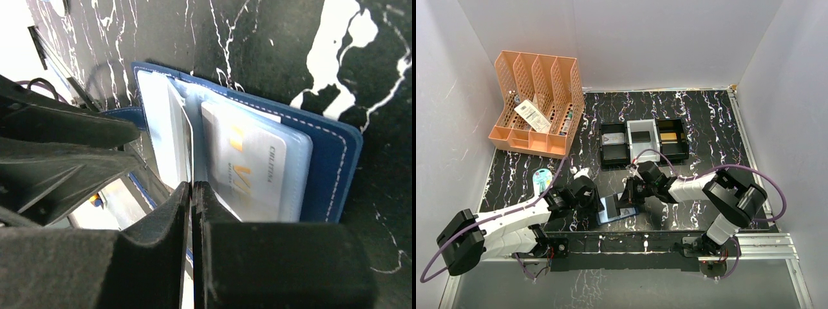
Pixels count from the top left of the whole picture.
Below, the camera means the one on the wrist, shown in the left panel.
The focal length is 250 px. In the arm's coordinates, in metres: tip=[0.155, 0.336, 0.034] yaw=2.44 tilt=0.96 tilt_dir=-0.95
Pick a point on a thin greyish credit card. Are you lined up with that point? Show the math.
Thin greyish credit card: pixel (183, 138)
Spot straight below the gripper: (197, 183)
Offset right in the picture ≈ -0.024 m
Offset up in the picture ≈ 0.016 m
Picture right, in the arm's axes = (cos(yaw), sin(yaw)) = (cos(2.44), sin(2.44)) = (-0.764, 0.645)
Picture up, in the arm's axes = (-sin(yaw), cos(yaw)) = (-0.645, -0.764)
Move = offset right * picture right + offset up * picture up = -0.024 * (-0.764, 0.645) + 0.016 * (-0.645, -0.764) = (0.008, -0.028) m
Goal = tip + move = (0.155, 0.336) + (0.008, -0.028) = (0.163, 0.308) m
Length of the move = sqrt(0.008^2 + (-0.028)^2) = 0.029 m
Lined up (within 0.02 m)? 0.029 >= 0.02, so no
